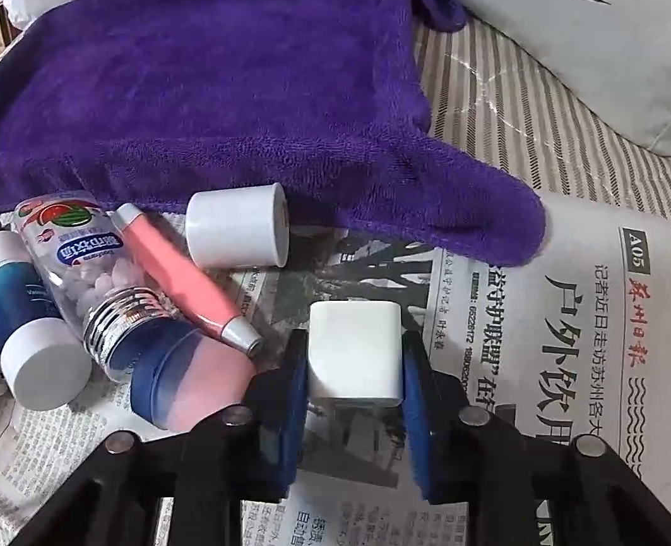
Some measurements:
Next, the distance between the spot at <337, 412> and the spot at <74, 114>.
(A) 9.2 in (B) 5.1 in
(A)
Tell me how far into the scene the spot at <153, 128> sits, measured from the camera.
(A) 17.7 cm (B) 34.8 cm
(A)
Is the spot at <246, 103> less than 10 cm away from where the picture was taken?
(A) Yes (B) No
(B)
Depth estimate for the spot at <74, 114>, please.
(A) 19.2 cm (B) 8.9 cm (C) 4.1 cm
(A)
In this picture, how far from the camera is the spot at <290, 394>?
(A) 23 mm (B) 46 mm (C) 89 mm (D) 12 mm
(C)
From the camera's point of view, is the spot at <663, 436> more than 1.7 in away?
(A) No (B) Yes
(B)
